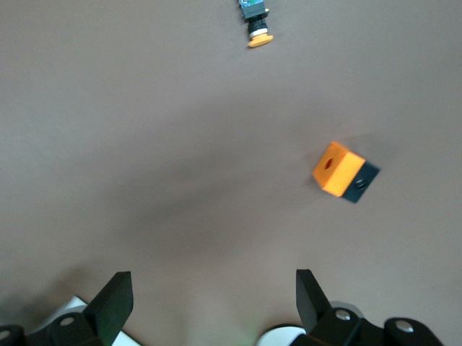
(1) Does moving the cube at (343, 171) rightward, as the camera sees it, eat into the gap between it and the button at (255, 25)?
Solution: No
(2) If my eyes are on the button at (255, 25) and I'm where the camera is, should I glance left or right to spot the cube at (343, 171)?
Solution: Right
